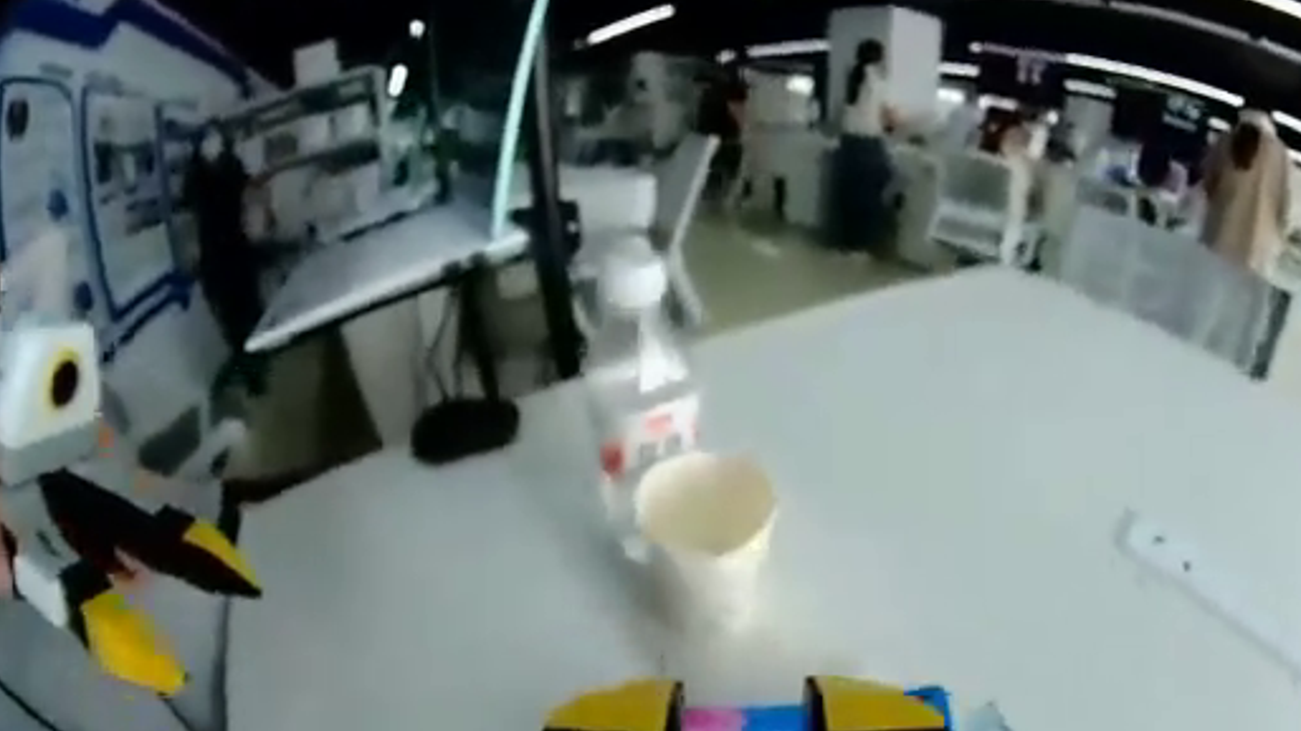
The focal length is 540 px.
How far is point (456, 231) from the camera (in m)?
0.427
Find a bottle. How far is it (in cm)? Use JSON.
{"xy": [636, 365], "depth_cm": 24.4}
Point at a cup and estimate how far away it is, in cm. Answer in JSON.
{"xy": [704, 504], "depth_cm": 25.8}
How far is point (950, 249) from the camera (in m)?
2.451
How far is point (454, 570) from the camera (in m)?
0.302
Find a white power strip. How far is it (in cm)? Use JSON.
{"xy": [1147, 542], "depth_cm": 29.9}
